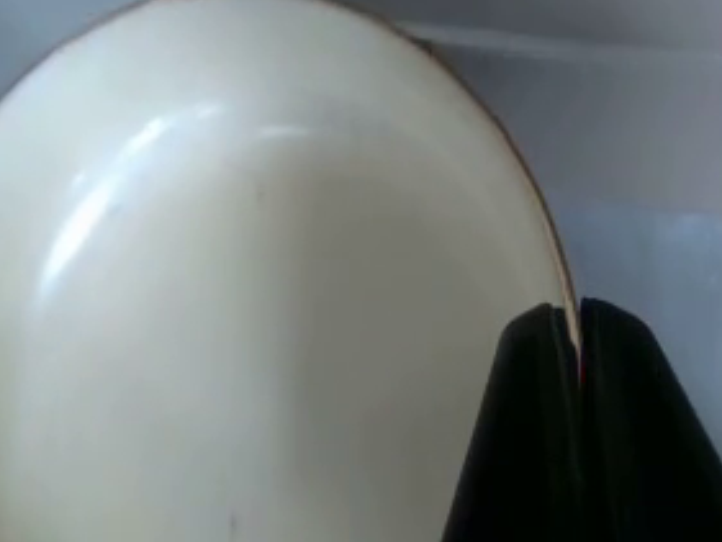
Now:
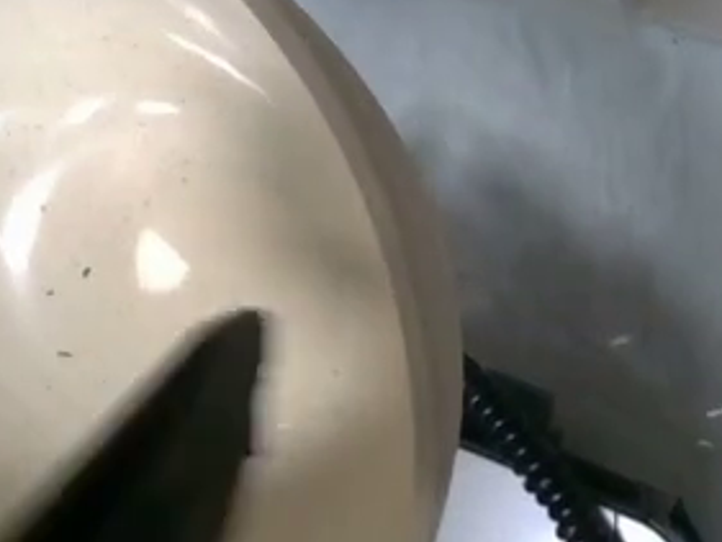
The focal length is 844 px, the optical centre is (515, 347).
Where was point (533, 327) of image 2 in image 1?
hidden
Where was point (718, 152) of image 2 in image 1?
[581, 266]
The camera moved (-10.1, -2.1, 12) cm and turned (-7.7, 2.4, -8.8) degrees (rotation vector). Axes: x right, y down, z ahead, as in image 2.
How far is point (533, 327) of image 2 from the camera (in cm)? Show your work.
Same point in image 1: hidden, so can't triangulate
Estimated depth ≈ 64.5 cm
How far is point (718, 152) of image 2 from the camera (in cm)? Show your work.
Same point in image 1: (581, 266)
Lens distortion: small
Without the rotation = (581, 266) rotated by (7.7, -2.4, 8.8) degrees = (567, 159)
Shift in x = 567 - 718 = -151 px
Pixels from centre = 567 - 515 = 52 px
Depth = (focal length × move right - pixels from centre × move ahead) / shift = (844 × (-10.1) - 52 × 12) / (-151) = (-8524.4 - 624) / (-151) = -9148.4 / (-151) = 60.6 cm
